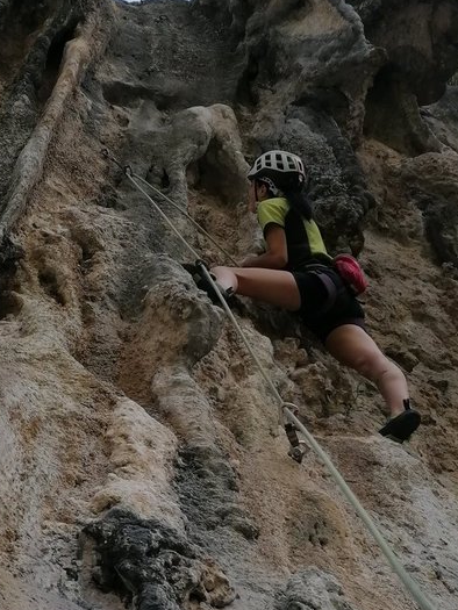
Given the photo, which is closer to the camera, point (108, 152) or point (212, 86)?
point (108, 152)

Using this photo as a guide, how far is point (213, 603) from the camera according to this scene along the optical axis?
9.46ft

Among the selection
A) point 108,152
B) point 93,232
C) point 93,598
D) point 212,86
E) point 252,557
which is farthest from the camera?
point 212,86

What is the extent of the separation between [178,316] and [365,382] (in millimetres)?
1540

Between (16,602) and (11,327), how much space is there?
1.75 metres

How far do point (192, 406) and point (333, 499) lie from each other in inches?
24.5

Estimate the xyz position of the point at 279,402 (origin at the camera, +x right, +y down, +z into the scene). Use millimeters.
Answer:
(200, 387, 4171)

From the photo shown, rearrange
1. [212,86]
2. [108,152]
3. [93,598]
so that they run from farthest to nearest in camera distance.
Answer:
1. [212,86]
2. [108,152]
3. [93,598]

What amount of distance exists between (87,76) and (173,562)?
453 cm

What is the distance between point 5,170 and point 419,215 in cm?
311

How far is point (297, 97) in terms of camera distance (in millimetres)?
7513

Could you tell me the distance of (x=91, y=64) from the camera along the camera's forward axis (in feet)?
22.6

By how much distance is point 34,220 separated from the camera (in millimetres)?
4865

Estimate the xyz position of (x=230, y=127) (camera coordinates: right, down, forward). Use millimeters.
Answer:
(3, -1111, 6884)

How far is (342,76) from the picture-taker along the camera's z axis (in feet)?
24.8

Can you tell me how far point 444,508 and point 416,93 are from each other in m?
4.77

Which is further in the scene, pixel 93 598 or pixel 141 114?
pixel 141 114

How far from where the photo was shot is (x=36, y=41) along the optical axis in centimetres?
629

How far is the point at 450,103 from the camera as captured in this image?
946cm

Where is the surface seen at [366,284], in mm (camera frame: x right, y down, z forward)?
(781, -110, 6144)

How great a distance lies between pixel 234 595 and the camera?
296 centimetres

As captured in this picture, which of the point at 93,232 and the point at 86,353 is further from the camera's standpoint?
the point at 93,232

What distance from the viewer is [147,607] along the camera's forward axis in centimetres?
263
